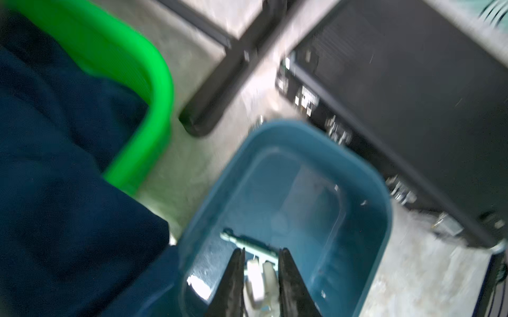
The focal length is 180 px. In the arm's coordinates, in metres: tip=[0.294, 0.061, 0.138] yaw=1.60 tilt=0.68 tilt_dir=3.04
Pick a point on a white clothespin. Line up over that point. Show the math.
White clothespin: at (257, 276)
Where the gripper would land: (259, 258)
Offset right in the image: about -0.003 m
Offset up in the image: about -0.001 m
Image right, in the arm's axes = (cos(yaw), sin(yaw)) = (cos(1.60), sin(1.60)) = (-0.029, 1.000)
Image up, in the arm's axes = (-sin(yaw), cos(yaw)) = (-1.000, -0.029)
Move = offset right * image right + offset up * image up = -0.003 * (-0.029, 1.000) + (-0.001) * (-1.000, -0.029) = (0.001, -0.003) m
New position = tip + move = (0.294, 0.061) + (0.001, -0.003) = (0.295, 0.058) m
Length of the move = sqrt(0.001^2 + (-0.003)^2) = 0.003 m
Lined up to begin with (within 0.02 m)? 0.003 < 0.02, so yes
